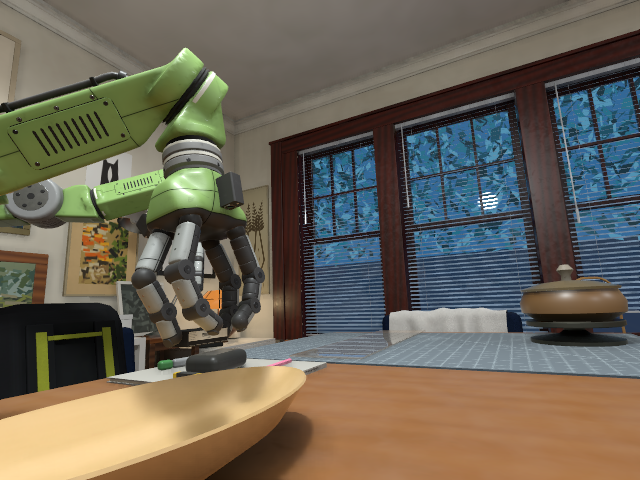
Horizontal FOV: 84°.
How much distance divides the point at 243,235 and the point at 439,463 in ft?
0.842

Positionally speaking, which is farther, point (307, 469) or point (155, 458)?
point (307, 469)

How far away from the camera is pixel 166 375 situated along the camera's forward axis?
21.74 inches

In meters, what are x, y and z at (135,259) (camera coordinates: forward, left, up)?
(2.345, 1.226, -0.130)

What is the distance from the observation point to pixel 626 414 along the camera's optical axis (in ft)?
1.047

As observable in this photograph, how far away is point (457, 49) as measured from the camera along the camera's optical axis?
243.3 cm

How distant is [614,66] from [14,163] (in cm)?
277.2

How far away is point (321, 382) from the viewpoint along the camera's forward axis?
0.497 m

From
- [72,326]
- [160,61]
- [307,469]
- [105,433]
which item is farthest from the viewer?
[160,61]

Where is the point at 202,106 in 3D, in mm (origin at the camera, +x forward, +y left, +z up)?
(366, 122, 139)

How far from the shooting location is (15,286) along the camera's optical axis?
176.1 centimetres

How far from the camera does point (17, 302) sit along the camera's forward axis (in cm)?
176.1

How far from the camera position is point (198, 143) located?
348 mm

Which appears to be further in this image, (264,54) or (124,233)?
(264,54)

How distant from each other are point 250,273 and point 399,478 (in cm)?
22.0

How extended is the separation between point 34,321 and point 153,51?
2.218 meters

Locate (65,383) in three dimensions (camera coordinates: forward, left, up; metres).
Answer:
(0.804, 0.580, -0.327)

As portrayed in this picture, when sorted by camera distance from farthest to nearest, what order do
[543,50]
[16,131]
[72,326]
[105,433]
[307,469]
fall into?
[543,50]
[72,326]
[16,131]
[105,433]
[307,469]

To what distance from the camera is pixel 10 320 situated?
30.43 inches

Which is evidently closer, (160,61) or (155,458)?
(155,458)

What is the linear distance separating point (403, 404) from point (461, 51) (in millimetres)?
2681

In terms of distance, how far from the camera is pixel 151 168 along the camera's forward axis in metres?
2.554

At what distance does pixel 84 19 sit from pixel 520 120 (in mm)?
2724
